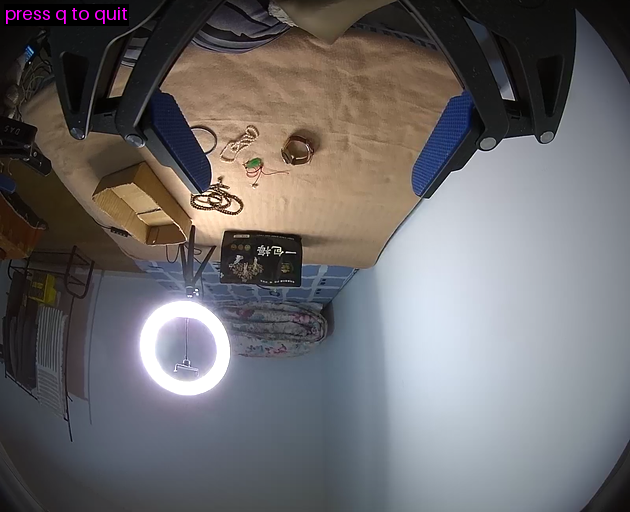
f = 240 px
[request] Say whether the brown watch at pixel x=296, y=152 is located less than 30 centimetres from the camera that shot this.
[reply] no
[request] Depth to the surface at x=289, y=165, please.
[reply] ~46 centimetres
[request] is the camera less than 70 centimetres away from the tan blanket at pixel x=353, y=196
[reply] yes
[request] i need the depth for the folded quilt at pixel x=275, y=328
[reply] ~139 centimetres
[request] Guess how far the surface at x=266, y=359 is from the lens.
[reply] ~175 centimetres
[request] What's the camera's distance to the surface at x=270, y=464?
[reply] ~139 centimetres
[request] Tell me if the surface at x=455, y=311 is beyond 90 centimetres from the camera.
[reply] no
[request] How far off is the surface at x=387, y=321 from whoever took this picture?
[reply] ~75 centimetres
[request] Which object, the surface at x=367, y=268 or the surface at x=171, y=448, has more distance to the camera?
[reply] the surface at x=171, y=448
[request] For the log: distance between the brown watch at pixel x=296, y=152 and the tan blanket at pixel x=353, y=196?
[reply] ~19 centimetres
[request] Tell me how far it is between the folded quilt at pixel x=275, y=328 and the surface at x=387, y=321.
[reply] ~82 centimetres
